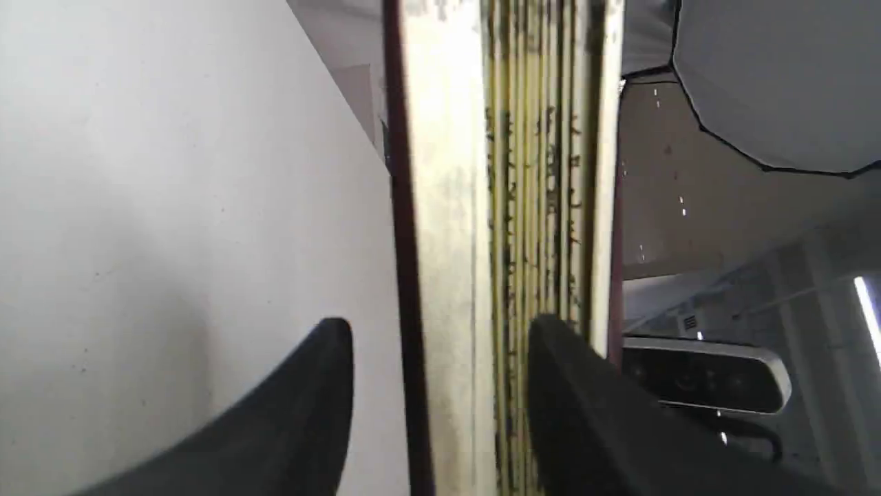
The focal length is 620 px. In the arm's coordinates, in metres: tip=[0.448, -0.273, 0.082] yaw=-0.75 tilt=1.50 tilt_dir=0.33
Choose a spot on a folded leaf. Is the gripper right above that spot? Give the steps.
Folded leaf: pixel (447, 207)
Going straight down, the gripper lands at: (442, 362)
Offset right in the image ~ -0.029 m
Offset up in the image ~ 0.014 m
Image right, in the arm's axes = (cos(yaw), sin(yaw)) = (cos(-0.75), sin(-0.75)) = (0.732, -0.682)
Image up, in the arm's axes = (-sin(yaw), cos(yaw)) = (0.682, 0.732)
Move = offset right * image right + offset up * image up = -0.029 * (0.732, -0.682) + 0.014 * (0.682, 0.732) = (-0.012, 0.030) m
New position = tip + move = (0.448, -0.273) + (-0.012, 0.030) = (0.436, -0.243) m
Length of the move = sqrt((-0.012)**2 + 0.030**2) = 0.032 m
Lined up (within 0.02 m)? 0.032 >= 0.02, so no
